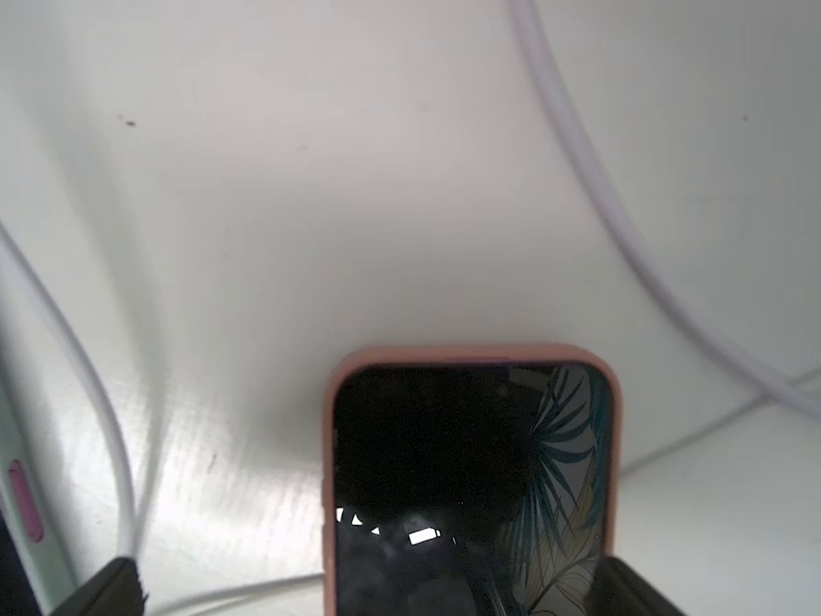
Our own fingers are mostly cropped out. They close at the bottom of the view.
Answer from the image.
To be level with the pink phone, the gripper must still advance 2.5 cm.
The off-center distance of the pink phone from the gripper centerline is 2.8 cm right.
